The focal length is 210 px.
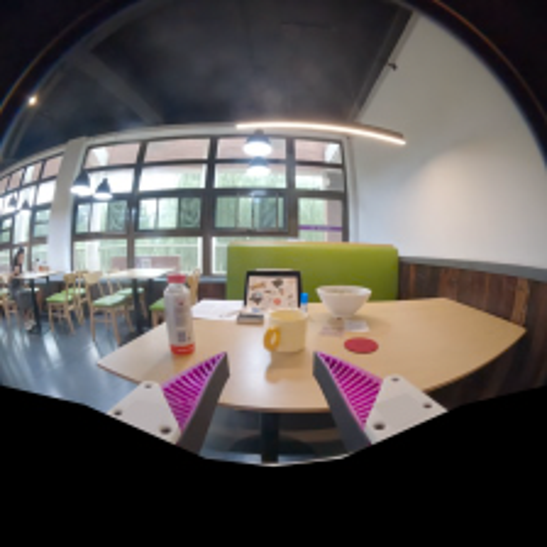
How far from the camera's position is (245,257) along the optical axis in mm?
1517

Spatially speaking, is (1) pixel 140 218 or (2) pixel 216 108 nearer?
(2) pixel 216 108

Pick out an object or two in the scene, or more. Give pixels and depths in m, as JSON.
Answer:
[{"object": "white bowl", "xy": [345, 304], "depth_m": 0.682}, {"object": "green bench", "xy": [343, 264], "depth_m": 1.507}, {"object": "small pink disc", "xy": [362, 345], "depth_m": 0.476}, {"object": "light wooden round table", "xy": [416, 338], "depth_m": 0.473}, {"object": "small yellowish cup", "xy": [286, 330], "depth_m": 0.454}, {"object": "red cap", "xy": [177, 279], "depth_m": 0.434}]

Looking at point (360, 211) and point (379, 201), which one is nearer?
point (379, 201)

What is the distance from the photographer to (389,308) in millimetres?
788

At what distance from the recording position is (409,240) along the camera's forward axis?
172.4cm

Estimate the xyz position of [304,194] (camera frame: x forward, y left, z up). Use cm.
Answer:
(330.1, -47.5, 127.4)

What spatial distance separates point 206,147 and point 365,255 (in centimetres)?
308.2

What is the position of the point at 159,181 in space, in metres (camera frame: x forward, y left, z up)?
(2.965, 1.926, 1.515)

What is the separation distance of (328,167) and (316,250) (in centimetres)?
248.0

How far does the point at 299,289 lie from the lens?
3.024 feet

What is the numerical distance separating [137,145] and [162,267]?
2303mm

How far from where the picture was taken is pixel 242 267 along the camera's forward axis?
59.80 inches

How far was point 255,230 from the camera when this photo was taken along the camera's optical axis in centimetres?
331.3

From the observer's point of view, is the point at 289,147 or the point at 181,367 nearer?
the point at 181,367

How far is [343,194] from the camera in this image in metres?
3.322

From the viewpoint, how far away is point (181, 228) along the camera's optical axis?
313.3cm

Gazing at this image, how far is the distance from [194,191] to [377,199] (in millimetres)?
2711
